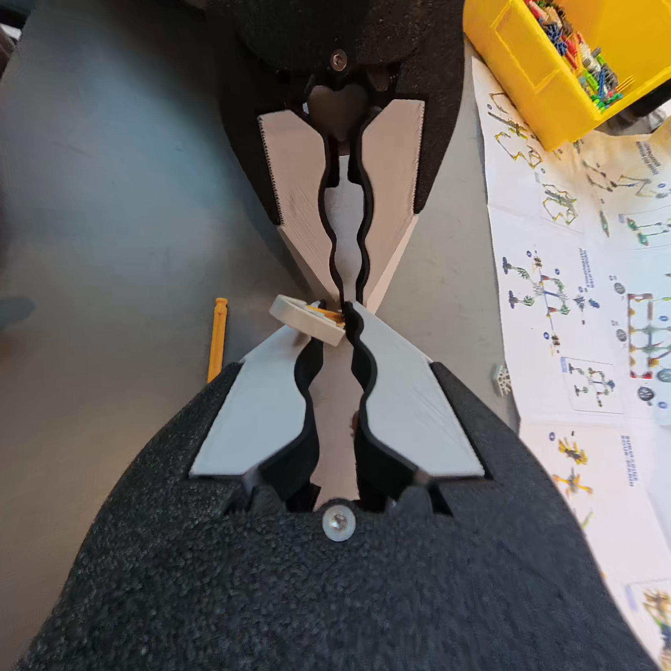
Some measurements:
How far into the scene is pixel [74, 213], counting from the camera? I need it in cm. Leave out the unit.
14.4
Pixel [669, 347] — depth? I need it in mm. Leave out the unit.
286
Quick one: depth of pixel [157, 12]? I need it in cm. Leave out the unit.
18.6
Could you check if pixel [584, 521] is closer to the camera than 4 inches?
no
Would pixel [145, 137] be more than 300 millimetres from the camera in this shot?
no
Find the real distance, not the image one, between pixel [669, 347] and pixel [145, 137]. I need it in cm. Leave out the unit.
47.0
